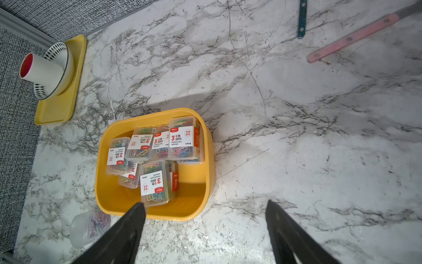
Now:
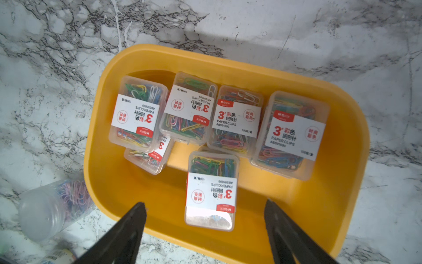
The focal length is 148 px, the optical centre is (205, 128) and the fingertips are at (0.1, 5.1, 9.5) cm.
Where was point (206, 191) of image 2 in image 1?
[148, 183]
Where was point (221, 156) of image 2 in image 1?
[155, 161]
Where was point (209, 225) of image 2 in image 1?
[156, 203]
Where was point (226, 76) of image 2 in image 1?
[157, 121]
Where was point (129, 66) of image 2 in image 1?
[112, 134]
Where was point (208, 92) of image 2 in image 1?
[151, 132]
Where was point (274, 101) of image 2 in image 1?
[172, 124]
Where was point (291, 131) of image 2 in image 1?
[178, 135]
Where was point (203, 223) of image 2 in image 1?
[152, 203]
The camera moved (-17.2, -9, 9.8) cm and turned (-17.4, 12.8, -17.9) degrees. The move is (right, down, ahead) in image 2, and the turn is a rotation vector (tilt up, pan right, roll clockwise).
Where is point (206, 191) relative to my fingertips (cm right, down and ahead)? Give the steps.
Same point in image 1: (148, 183)
Lens distortion: small
Without the rotation = (148, 183) rotated by (17.4, -12.8, 17.9) degrees = (101, 113)
Parallax in x = 101 - 206 = -105 px
Pixels from centre = 101 - 205 = -104 px
Depth = (focal length · move right - pixels from centre · move ahead) / parallax = (148 · (-17.2) - (-104) · 9.8) / (-105) = (-2545.6 - (-1019.2)) / (-105) = -1526.4 / (-105) = 14.5 cm
Right of the camera ≈ 0.1 cm
Down from the camera ≈ 5.8 cm
Offset = (right, down, depth) - fingertips = (0.1, 5.8, 14.5) - (0.1, 5.1, 9.5) = (0.0, 0.7, 5.0) cm
Between the fingers? no
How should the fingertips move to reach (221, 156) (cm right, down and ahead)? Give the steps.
Same point in image 1: (155, 161)
Lens distortion: small
Without the rotation = (155, 161) rotated by (17.4, -12.8, 17.9) degrees = (114, 93)
Parallax in x = 114 - 221 = -107 px
Pixels from centre = 114 - 205 = -91 px
Depth = (focal length · move right - pixels from centre · move ahead) / parallax = (148 · (-17.2) - (-91) · 9.8) / (-107) = (-2545.6 - (-891.8)) / (-107) = -1653.8 / (-107) = 15.5 cm
Right of the camera ≈ 1.7 cm
Down from the camera ≈ 2.7 cm
Offset = (right, down, depth) - fingertips = (1.7, 2.7, 15.5) - (0.1, 5.1, 9.5) = (1.6, -2.4, 6.0) cm
Between the fingers? no
